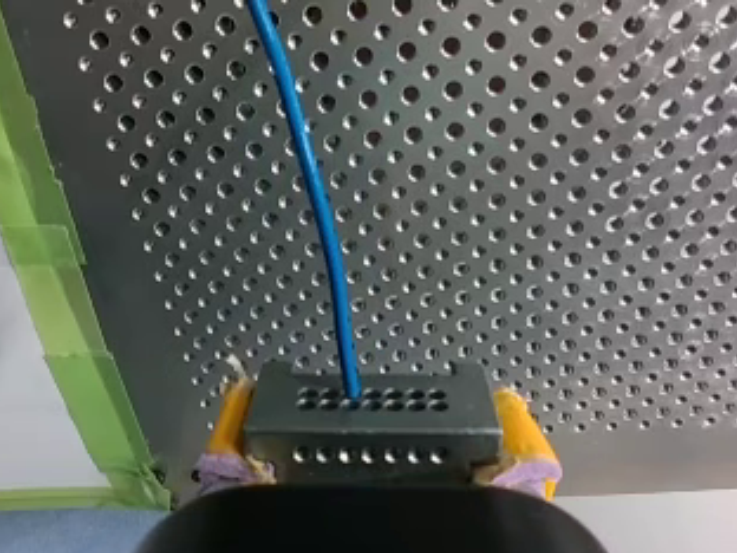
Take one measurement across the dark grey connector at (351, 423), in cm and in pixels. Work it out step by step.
Real size ≈ 4.4 cm
Edge pixels: (244, 422), (499, 425)
Size in pixels = √((499 - 244)² + (425 - 422)²) = 255 px
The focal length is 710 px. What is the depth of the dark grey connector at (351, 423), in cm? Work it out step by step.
Depth = focal length · real size / size in pixels = 710 · 4.4 / 255 = 12.3 cm
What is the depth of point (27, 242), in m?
0.395
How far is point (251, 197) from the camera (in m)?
0.373
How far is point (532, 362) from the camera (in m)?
0.430
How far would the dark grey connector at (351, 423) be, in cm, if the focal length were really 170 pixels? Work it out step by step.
Depth = focal length · real size / size in pixels = 170 · 4.4 / 255 = 2.9 cm
